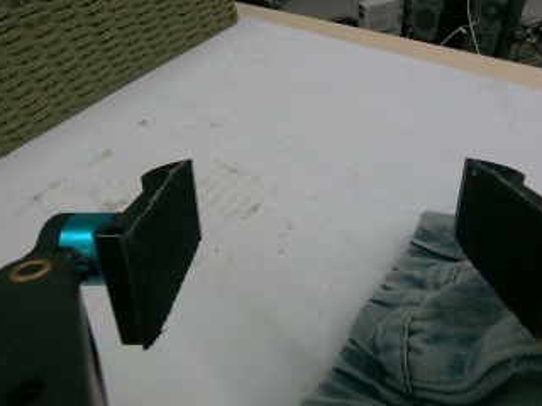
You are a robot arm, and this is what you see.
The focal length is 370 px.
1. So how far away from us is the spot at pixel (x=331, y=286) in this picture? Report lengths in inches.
around 8.8 inches
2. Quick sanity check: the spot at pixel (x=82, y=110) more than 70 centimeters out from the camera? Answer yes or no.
no
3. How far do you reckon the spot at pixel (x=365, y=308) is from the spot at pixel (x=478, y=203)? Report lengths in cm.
around 10.5 centimeters
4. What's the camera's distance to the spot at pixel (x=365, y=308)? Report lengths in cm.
around 18.8 centimeters
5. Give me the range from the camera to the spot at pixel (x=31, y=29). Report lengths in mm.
around 351 millimeters
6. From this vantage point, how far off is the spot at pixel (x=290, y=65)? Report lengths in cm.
around 42.1 centimeters
